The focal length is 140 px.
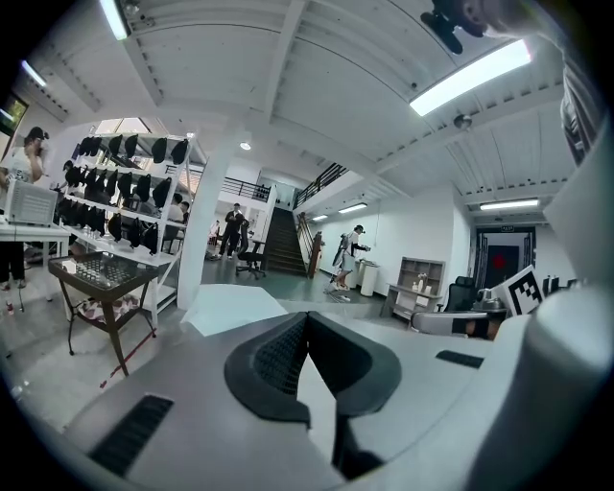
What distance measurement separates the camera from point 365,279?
3.16m

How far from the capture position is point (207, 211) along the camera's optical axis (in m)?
1.56

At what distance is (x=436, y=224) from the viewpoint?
2253 millimetres

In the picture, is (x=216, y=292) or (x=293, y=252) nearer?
(x=216, y=292)

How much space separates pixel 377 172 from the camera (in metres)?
2.37

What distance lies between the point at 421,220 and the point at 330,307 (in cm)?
260.2

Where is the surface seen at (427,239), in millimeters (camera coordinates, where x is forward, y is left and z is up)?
(2417, -2437, 72)

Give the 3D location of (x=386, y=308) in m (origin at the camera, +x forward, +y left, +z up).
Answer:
(2.600, -1.638, -1.342)

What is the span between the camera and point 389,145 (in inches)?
73.83

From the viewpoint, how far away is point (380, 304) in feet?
8.63

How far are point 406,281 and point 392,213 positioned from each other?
1725 mm

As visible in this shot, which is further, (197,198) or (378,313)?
(378,313)

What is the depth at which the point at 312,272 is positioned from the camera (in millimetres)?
4049

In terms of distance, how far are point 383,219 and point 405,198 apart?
0.78m

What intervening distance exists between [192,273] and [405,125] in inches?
133.20

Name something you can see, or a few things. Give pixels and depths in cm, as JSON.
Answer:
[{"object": "tablecloth", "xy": [226, 313], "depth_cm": 63.0}]

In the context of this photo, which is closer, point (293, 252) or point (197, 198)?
point (197, 198)

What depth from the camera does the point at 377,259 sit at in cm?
353.3
